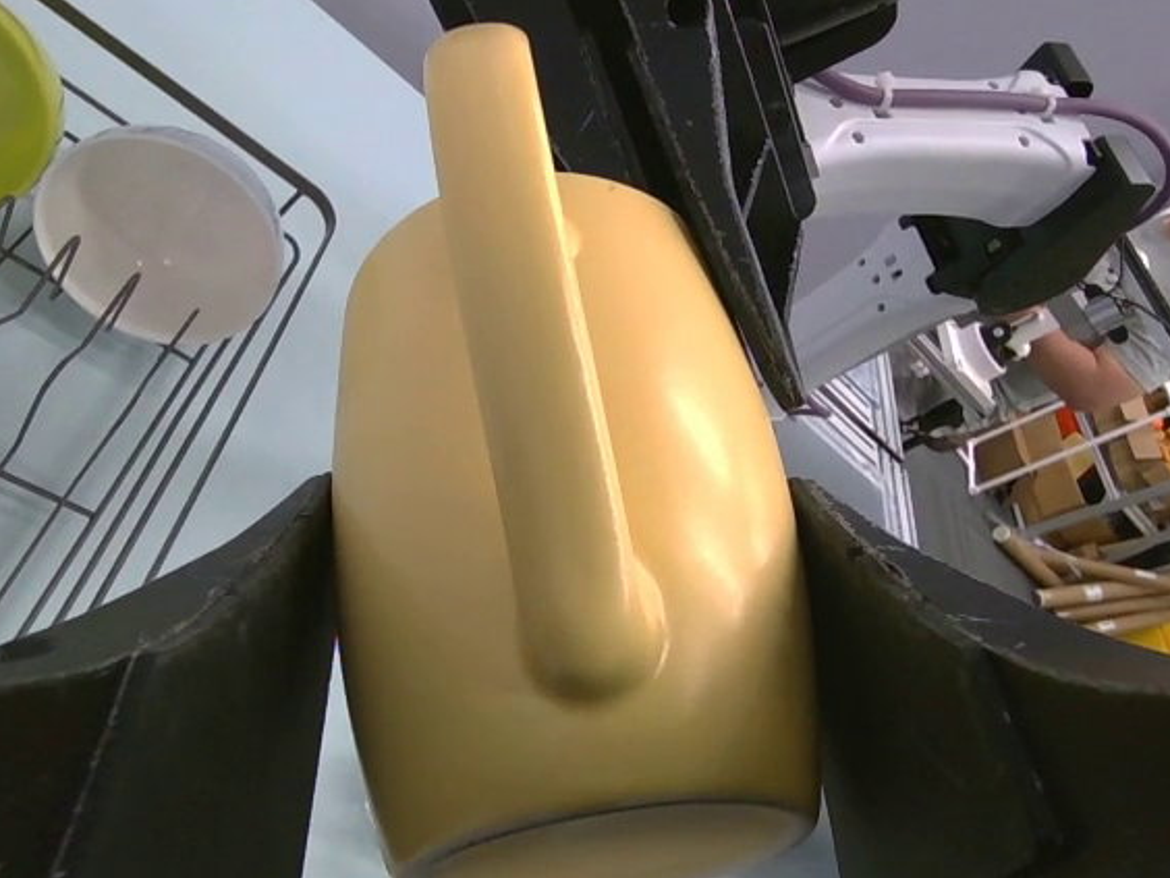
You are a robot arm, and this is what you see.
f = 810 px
Input: Tell me if the dish at x=160, y=204 would slide into a 300 millimetres opening without touching the sides.
A. No
B. Yes
Output: B
Input: How far off is the dish at x=160, y=204 from whoever took this picture?
A. 418 millimetres
B. 257 millimetres
Output: A
